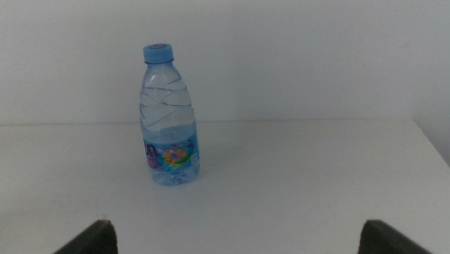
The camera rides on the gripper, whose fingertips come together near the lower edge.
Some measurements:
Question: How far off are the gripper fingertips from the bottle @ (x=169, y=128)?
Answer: Around 34.0 cm to the bottle @ (x=169, y=128).

